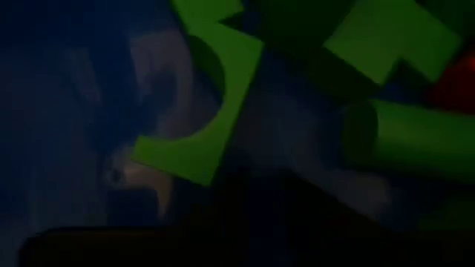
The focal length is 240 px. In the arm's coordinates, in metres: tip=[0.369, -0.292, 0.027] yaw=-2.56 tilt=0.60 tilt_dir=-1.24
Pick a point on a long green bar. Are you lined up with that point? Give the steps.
Long green bar: pixel (410, 139)
Spot straight below the gripper: (263, 174)
Offset right in the image ≈ 0.047 m
Offset up in the image ≈ 0.012 m
Image right, in the arm's axes = (cos(yaw), sin(yaw)) = (cos(-2.56), sin(-2.56)) = (-0.836, -0.549)
Image up, in the arm's axes = (-sin(yaw), cos(yaw)) = (0.549, -0.836)
Move = offset right × image right + offset up × image up = 0.047 × (-0.836, -0.549) + 0.012 × (0.549, -0.836) = (-0.033, -0.036) m
New position = tip + move = (0.369, -0.292) + (-0.033, -0.036) = (0.336, -0.328) m
Distance to move = √((-0.033)² + (-0.036)²) = 0.049 m
Lined up (within 0.02 m)? 0.049 ≥ 0.02, so no
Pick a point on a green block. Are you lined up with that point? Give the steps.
Green block: pixel (187, 156)
Spot straight below the gripper: (263, 174)
Offset right in the image ≈ -0.032 m
Offset up in the image ≈ 0.004 m
Image right, in the arm's axes = (cos(yaw), sin(yaw)) = (cos(-2.56), sin(-2.56)) = (-0.836, -0.549)
Image up, in the arm's axes = (-sin(yaw), cos(yaw)) = (0.549, -0.836)
Move = offset right × image right + offset up × image up = -0.032 × (-0.836, -0.549) + 0.004 × (0.549, -0.836) = (0.029, 0.014) m
New position = tip + move = (0.369, -0.292) + (0.029, 0.014) = (0.398, -0.278) m
Distance to move = √(0.029² + 0.014²) = 0.032 m
Lined up (within 0.02 m)? 0.032 ≥ 0.02, so no
